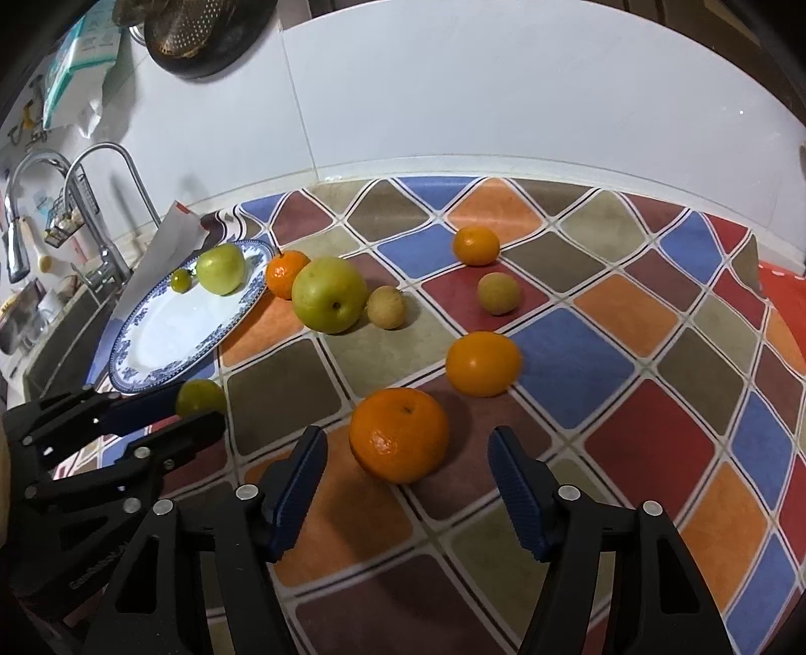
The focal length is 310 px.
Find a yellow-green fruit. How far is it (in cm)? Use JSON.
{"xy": [499, 292], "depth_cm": 18.5}
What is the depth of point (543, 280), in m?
0.214
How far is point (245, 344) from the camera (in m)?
0.211
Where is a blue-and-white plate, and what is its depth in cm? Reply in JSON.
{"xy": [172, 328], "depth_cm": 24.3}
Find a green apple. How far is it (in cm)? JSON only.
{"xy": [328, 292], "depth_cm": 17.6}
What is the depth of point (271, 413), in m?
0.168
